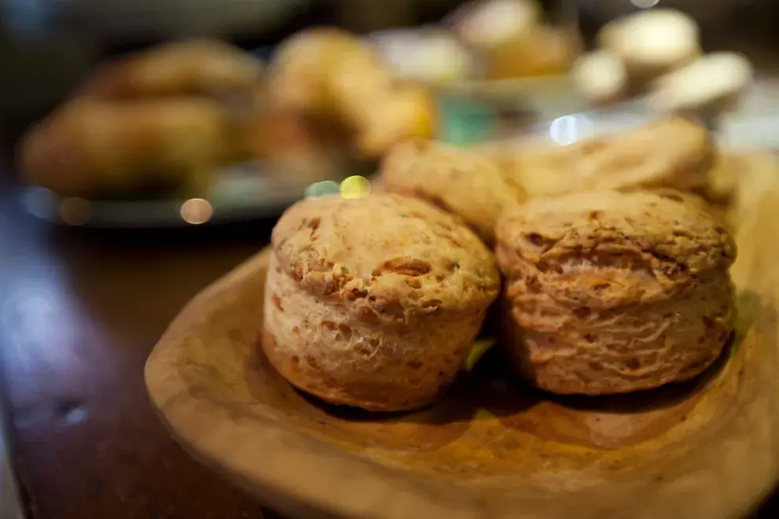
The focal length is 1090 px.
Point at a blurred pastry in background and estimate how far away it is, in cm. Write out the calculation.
Pixel: (129, 146)
Opposite edges: (19, 154), (241, 140)
Size in the image = √((241 − 19)² + (154 − 140)²) = 222 px
Actual size ≈ 12.8 cm
Distance = focal length × actual size ÷ size in the image = 1090 × 12.8 ÷ 222 = 62.8 cm
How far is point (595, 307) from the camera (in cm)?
33.9
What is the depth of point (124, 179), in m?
0.621
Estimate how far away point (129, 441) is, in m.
0.398
